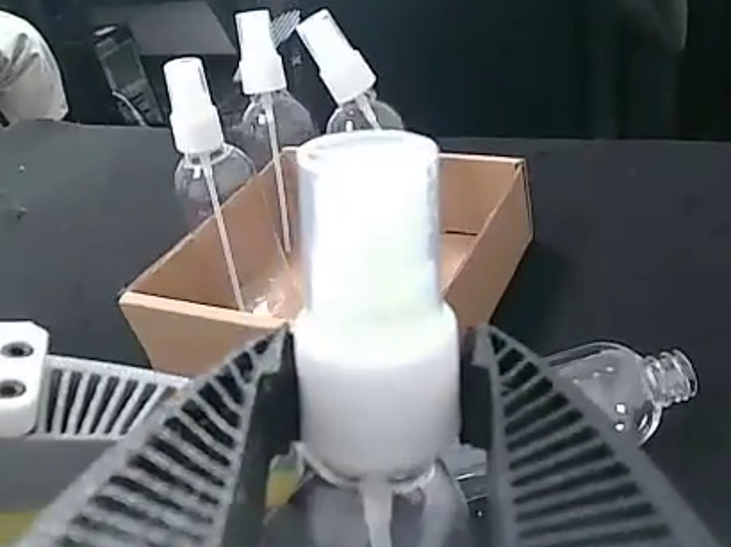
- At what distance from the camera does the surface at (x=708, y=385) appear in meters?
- around 0.313 metres
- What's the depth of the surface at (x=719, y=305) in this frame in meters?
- around 0.342 metres
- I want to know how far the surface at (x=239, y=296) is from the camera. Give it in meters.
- around 0.432 metres
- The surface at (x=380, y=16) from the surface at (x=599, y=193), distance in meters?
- around 0.363 metres
